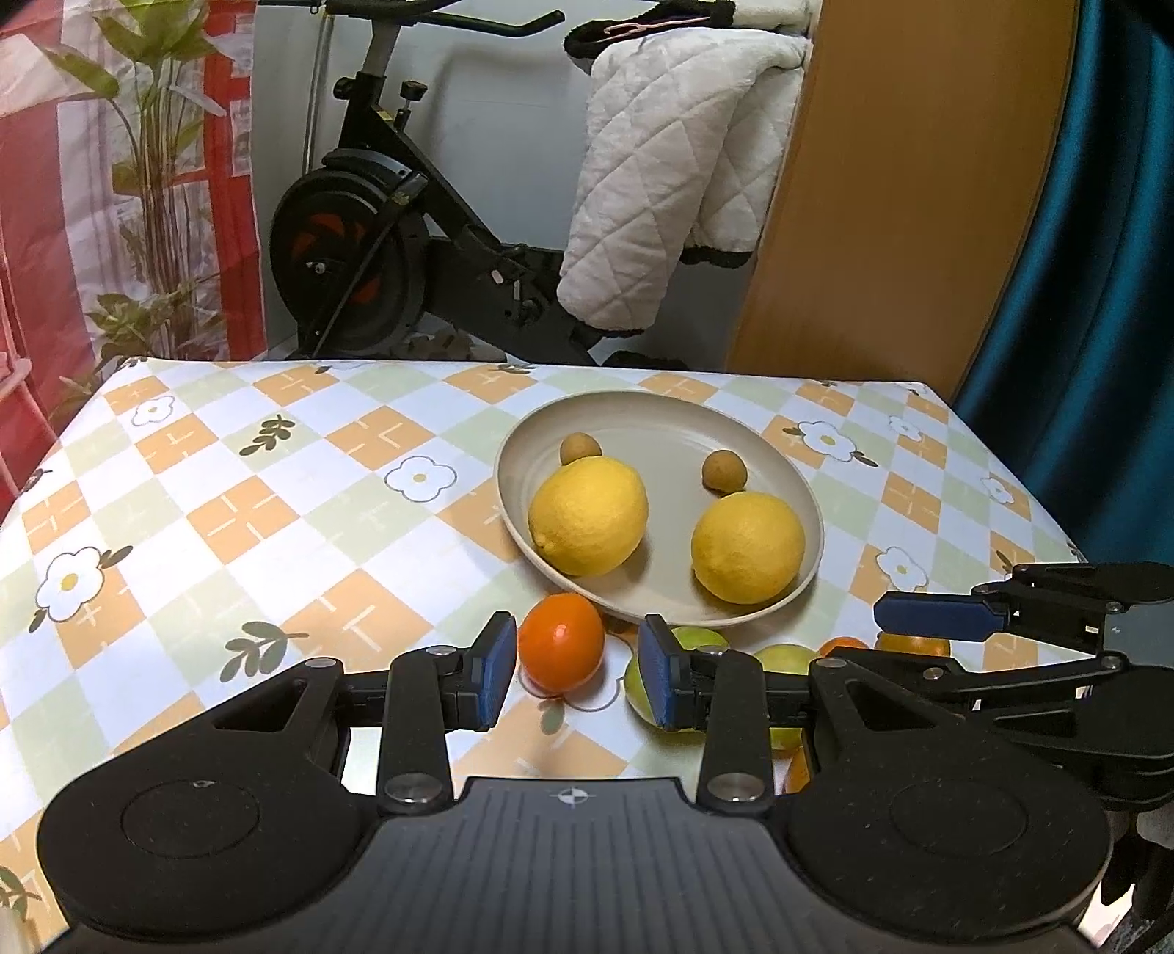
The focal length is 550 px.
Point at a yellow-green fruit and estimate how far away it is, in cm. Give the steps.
Location: (588, 514)
Edges: (528, 516), (647, 516)
Span in pixels = 647 − 528 = 119 px
True span ≈ 5.8 cm
Depth = focal length × true span / span in pixels = 550 × 5.8 / 119 = 26.8 cm
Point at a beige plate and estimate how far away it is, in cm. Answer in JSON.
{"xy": [662, 435], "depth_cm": 38.0}
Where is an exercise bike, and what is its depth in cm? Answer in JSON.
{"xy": [356, 260], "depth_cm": 104.5}
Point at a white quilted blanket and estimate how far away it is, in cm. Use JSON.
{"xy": [690, 114], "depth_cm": 58.7}
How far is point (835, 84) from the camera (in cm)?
41.9
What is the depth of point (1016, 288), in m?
0.47
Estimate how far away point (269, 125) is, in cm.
98.1
